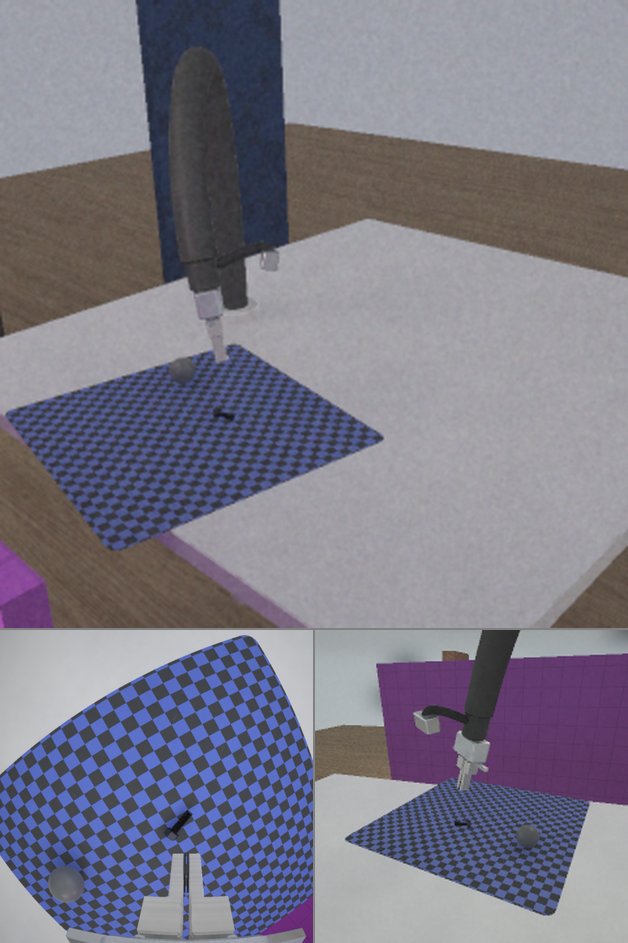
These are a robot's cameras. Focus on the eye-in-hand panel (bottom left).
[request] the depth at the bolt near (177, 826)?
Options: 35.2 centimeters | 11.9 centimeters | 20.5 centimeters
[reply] 20.5 centimeters
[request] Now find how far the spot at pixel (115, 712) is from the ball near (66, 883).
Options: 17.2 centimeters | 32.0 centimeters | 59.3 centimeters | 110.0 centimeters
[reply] 17.2 centimeters
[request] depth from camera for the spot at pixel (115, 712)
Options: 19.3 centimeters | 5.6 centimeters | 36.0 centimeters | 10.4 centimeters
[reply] 19.3 centimeters
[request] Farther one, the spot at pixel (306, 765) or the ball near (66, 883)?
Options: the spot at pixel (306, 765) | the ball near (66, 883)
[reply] the spot at pixel (306, 765)
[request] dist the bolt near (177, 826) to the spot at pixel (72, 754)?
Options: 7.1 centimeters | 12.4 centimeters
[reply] 12.4 centimeters
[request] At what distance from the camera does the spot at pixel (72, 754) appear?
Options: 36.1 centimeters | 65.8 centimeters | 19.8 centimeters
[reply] 19.8 centimeters
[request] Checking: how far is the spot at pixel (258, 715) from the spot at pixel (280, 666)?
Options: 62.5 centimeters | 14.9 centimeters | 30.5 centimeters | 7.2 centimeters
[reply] 7.2 centimeters
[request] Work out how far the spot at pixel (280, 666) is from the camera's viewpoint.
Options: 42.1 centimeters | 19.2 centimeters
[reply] 19.2 centimeters
